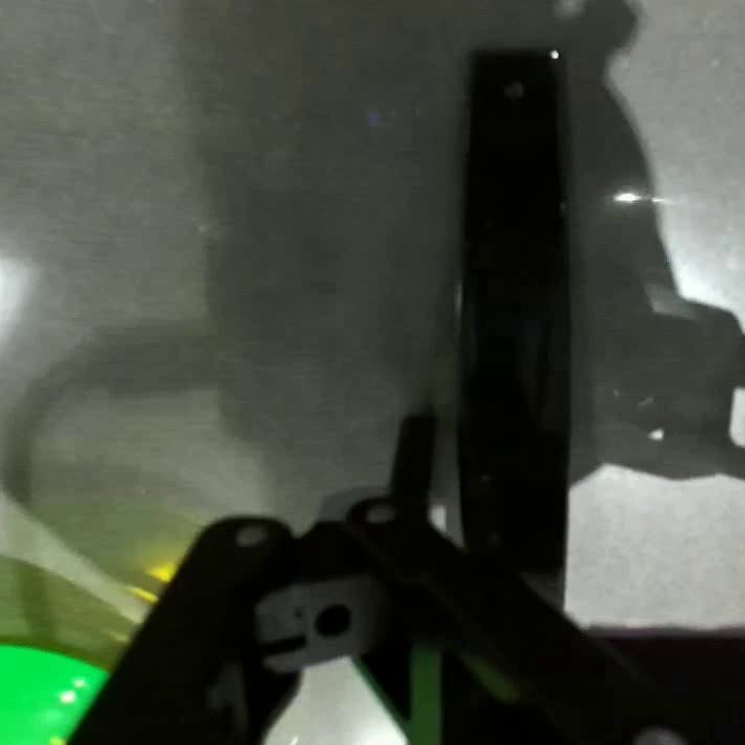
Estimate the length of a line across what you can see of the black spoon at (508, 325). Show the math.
True span ≈ 2.1 cm
Endpoints: (457, 325), (570, 326)
Span in pixels = sqrt((570 - 457)^2 + (326 - 325)^2) = 113 px
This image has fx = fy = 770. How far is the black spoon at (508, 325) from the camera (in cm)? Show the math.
Distance from the camera = focal length * true span / span in pixels = 770 * 2.1 / 113 = 14.3 cm
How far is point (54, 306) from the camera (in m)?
0.150
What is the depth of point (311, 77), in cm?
13.6
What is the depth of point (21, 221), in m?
0.145
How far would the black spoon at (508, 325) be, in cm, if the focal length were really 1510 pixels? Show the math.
Distance from the camera = focal length * true span / span in pixels = 1510 * 2.1 / 113 = 28.1 cm
